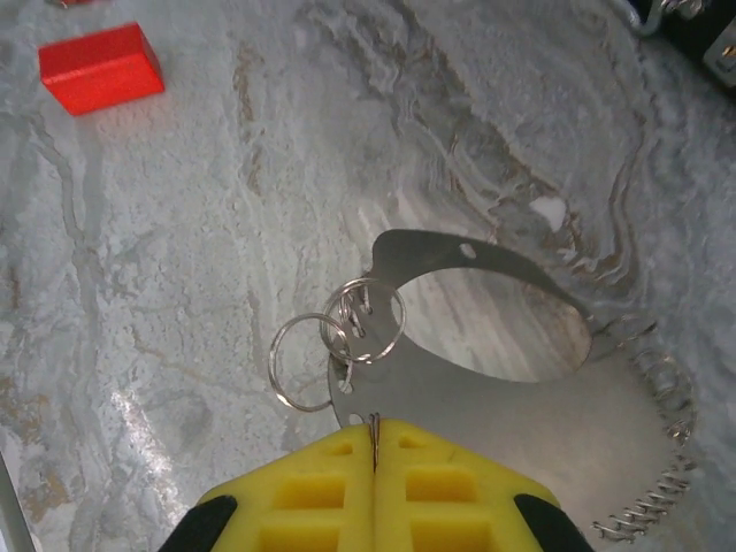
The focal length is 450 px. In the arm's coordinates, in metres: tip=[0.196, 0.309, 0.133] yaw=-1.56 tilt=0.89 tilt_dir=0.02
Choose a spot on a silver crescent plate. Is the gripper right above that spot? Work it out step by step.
Silver crescent plate: pixel (583, 431)
Going straight down, the gripper lands at: (378, 470)
Error right in the image ≈ 0.093 m
Error up in the image ≈ 0.015 m
Image right, in the arm's axes = (cos(yaw), sin(yaw)) = (cos(-1.56), sin(-1.56)) = (0.011, -1.000)
Image up, in the arm's axes = (-sin(yaw), cos(yaw)) = (1.000, 0.011)
Move = error right * image right + error up * image up = 0.093 * (0.011, -1.000) + 0.015 * (1.000, 0.011) = (0.016, -0.093) m
New position = tip + move = (0.196, 0.309) + (0.016, -0.093) = (0.212, 0.216) m
Length of the move = sqrt(0.016^2 + (-0.093)^2) = 0.094 m
Lined up (within 0.02 m)? 0.094 >= 0.02, so no
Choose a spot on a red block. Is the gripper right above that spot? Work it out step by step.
Red block: pixel (108, 68)
Going straight down, the gripper lands at: (378, 470)
Error right in the image ≈ -0.153 m
Error up in the image ≈ 0.217 m
Image right, in the arm's axes = (cos(yaw), sin(yaw)) = (cos(-1.56), sin(-1.56)) = (0.011, -1.000)
Image up, in the arm's axes = (-sin(yaw), cos(yaw)) = (1.000, 0.011)
Move = error right * image right + error up * image up = -0.153 * (0.011, -1.000) + 0.217 * (1.000, 0.011) = (0.215, 0.155) m
New position = tip + move = (0.196, 0.309) + (0.215, 0.155) = (0.411, 0.464) m
Length of the move = sqrt(0.215^2 + 0.155^2) = 0.265 m
Lined up (within 0.02 m)? 0.265 >= 0.02, so no
